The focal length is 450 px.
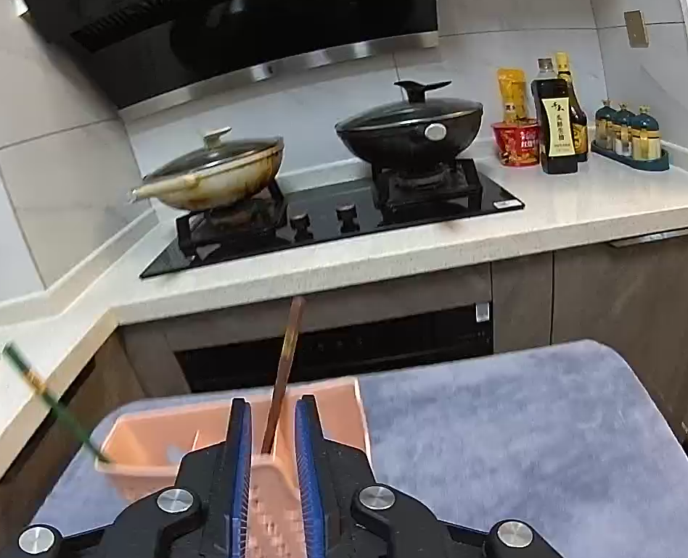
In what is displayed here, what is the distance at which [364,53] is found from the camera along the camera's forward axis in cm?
106.0

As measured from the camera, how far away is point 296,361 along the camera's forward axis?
0.812m

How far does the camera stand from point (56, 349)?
620mm

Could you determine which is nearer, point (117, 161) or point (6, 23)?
point (6, 23)

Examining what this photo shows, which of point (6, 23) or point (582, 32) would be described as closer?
point (6, 23)

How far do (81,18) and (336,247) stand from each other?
760 millimetres

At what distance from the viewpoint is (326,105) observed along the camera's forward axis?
116.6 centimetres

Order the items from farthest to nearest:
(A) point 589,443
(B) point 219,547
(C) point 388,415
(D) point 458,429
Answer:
1. (C) point 388,415
2. (D) point 458,429
3. (A) point 589,443
4. (B) point 219,547

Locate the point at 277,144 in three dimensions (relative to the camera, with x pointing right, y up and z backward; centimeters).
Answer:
(-13.3, 28.4, -91.2)

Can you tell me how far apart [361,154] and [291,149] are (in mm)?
367

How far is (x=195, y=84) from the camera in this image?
1065 mm

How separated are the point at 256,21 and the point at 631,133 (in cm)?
95.7

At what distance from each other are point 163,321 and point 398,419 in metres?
0.499

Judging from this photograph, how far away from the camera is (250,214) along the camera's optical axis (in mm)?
989

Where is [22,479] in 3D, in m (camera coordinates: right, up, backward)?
(-0.420, -0.270, -0.443)

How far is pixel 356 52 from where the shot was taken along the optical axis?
3.461 feet

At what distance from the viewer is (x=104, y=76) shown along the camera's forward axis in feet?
3.202
